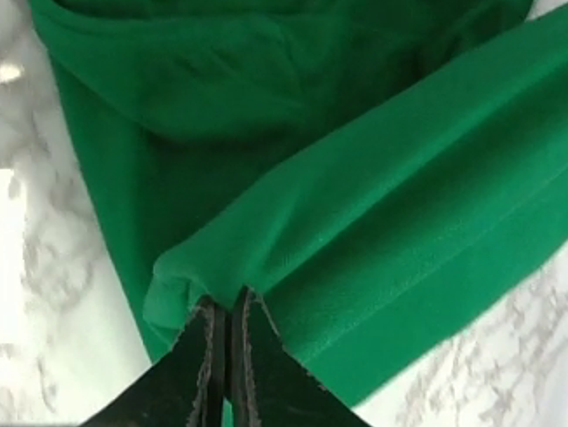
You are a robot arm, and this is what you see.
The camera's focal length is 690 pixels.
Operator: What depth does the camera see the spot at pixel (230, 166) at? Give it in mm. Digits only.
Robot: 239
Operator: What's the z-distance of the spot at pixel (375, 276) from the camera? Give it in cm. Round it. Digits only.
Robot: 18
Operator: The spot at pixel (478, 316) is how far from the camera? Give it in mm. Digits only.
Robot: 355
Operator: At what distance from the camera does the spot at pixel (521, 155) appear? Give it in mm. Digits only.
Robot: 208
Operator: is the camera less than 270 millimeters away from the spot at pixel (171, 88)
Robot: Yep
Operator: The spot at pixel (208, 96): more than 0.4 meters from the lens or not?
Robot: Nope
